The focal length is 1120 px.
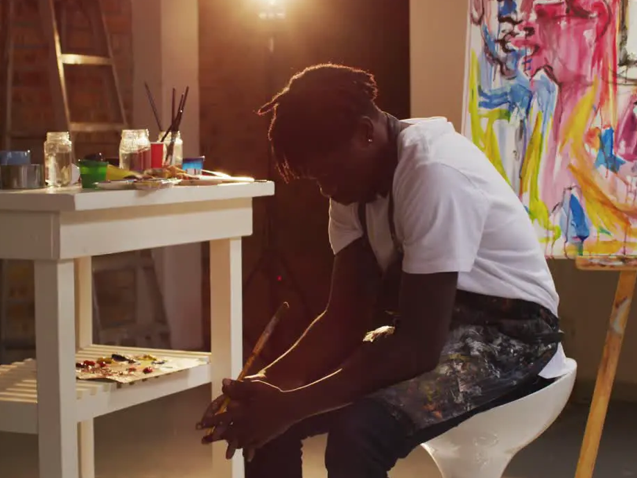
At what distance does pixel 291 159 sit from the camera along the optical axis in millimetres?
1857

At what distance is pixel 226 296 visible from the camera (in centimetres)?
262

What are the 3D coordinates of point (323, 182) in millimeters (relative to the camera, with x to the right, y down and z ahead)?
(8, -94, 1878)

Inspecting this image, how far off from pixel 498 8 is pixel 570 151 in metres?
0.42

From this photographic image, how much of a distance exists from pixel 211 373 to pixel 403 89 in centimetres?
198

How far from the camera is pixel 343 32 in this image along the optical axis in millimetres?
4390

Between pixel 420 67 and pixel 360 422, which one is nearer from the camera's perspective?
pixel 360 422

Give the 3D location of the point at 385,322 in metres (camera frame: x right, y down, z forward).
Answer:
(0.12, 0.15, 2.08)

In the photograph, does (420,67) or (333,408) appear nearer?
(333,408)

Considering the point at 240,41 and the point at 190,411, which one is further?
the point at 240,41

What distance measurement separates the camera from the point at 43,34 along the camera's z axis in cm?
438

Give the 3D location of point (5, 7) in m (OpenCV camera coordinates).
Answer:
(-1.20, -0.88, 4.27)

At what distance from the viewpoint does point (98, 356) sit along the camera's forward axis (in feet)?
8.42

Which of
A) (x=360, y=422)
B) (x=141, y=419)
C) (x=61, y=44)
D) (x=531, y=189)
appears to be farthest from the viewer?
(x=61, y=44)

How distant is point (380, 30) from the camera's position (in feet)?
14.1

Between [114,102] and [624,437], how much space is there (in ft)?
7.76

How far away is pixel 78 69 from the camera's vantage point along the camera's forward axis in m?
4.61

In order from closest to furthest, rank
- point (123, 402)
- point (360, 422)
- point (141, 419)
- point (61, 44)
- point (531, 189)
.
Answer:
1. point (360, 422)
2. point (123, 402)
3. point (531, 189)
4. point (141, 419)
5. point (61, 44)

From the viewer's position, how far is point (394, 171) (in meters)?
1.89

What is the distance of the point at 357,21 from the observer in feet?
14.3

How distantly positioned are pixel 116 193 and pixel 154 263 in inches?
101

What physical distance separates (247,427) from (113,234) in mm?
579

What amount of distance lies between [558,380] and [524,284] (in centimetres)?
18
